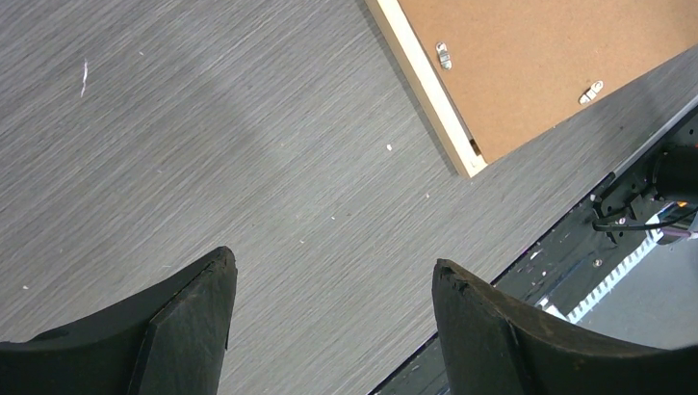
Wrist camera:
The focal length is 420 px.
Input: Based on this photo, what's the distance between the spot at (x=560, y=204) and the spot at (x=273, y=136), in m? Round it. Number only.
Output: 0.32
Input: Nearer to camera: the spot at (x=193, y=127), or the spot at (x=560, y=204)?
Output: spot at (x=193, y=127)
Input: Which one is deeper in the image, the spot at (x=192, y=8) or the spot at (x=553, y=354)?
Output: spot at (x=192, y=8)
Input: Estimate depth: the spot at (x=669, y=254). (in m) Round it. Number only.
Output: 0.53
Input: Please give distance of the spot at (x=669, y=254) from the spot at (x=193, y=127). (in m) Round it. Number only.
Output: 0.59
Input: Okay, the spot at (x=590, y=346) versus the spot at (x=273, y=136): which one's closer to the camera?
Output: spot at (x=590, y=346)
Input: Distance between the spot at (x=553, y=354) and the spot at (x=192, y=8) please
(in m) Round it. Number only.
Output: 0.33
